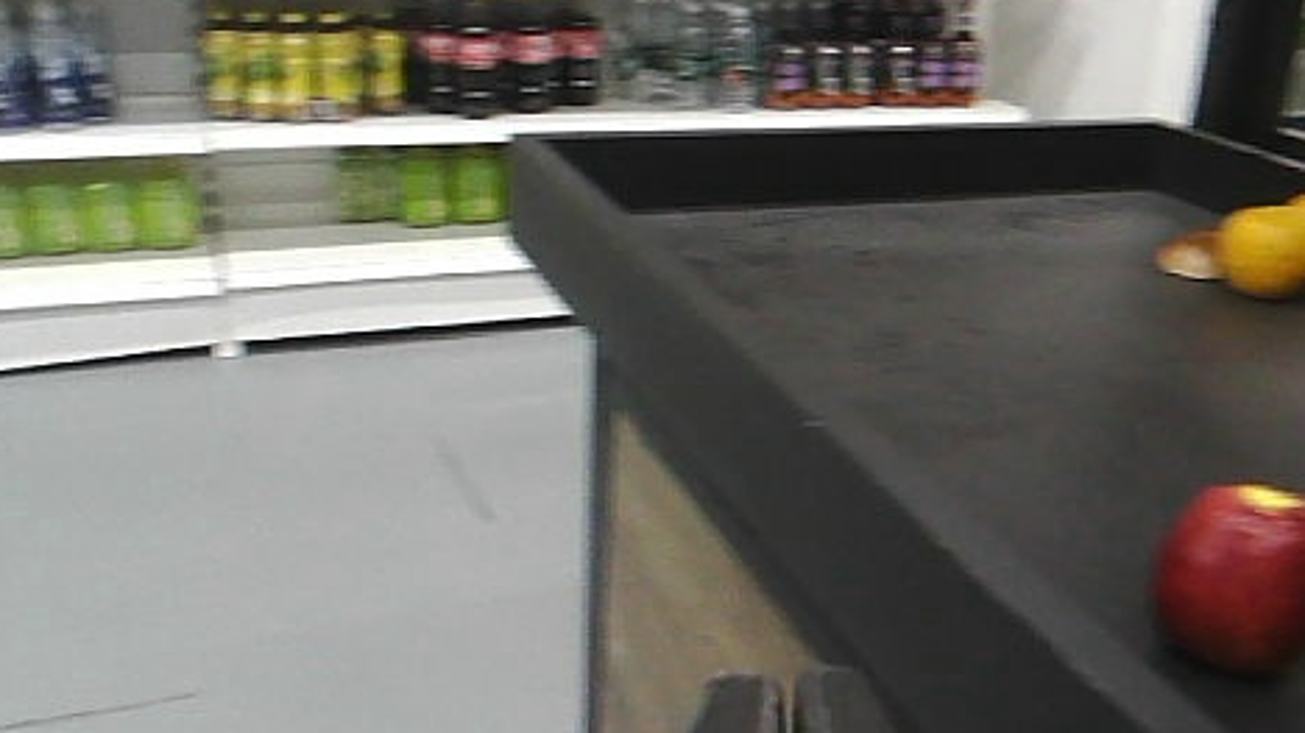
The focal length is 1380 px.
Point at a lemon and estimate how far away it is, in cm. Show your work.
Position in the image: (1267, 243)
Edges: (1270, 207), (1270, 296)
Span in pixels = 296 - 207 = 89 px
Actual span ~ 7.3 cm
Depth = focal length * actual span / span in pixels = 1380 * 7.3 / 89 = 113.2 cm
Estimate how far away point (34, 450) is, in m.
2.272
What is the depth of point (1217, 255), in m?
1.206
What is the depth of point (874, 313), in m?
1.054
